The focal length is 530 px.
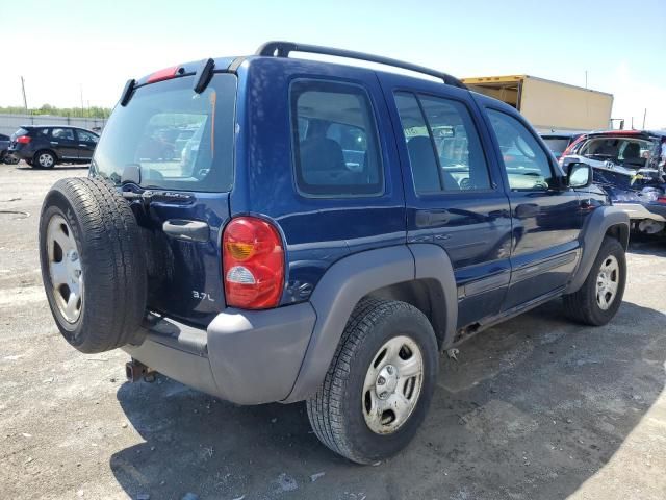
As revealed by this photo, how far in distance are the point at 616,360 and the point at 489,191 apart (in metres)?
1.83

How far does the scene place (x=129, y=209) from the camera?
2.29 metres

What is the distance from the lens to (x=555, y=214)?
3.79m

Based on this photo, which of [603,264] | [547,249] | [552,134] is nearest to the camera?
[547,249]

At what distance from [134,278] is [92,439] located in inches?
45.2

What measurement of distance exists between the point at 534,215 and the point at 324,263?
194 cm

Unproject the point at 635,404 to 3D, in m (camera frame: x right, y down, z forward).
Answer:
(1.90, 0.97, 3.29)

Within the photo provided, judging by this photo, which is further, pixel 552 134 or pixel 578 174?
pixel 552 134

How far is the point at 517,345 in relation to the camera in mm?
4203

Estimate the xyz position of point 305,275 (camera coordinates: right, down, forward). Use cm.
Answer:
(-12, 11, 219)

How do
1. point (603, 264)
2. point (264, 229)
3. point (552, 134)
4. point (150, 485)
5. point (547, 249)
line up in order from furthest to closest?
point (552, 134) → point (603, 264) → point (547, 249) → point (150, 485) → point (264, 229)

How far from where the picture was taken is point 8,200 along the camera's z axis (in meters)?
10.4

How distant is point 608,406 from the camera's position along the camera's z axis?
128 inches

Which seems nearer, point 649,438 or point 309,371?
point 309,371

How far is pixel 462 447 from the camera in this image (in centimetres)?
279

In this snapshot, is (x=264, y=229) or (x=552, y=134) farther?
(x=552, y=134)

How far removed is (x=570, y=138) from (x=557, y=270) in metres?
6.98

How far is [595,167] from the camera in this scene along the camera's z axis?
7.83 meters

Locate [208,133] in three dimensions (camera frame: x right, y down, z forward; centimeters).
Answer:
(-54, -50, 228)

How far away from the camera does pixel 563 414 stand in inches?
124

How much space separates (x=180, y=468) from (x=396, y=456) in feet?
3.57

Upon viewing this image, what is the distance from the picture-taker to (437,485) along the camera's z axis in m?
2.49

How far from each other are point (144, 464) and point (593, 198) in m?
3.81
